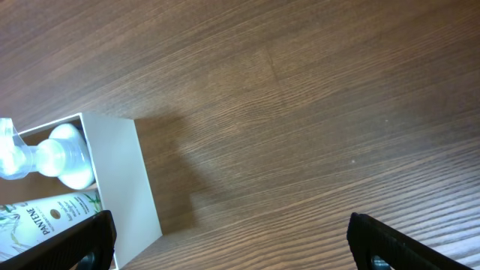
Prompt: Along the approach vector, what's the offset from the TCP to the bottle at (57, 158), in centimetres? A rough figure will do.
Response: It's 15 centimetres.

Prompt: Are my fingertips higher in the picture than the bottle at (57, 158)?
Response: No.

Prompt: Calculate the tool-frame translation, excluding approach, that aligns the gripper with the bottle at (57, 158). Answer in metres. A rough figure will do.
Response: It's 0.19 metres left and 0.06 metres down in the gripper's frame.

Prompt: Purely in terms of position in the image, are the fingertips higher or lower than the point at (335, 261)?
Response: In the image, the fingertips appear higher than the point at (335, 261).

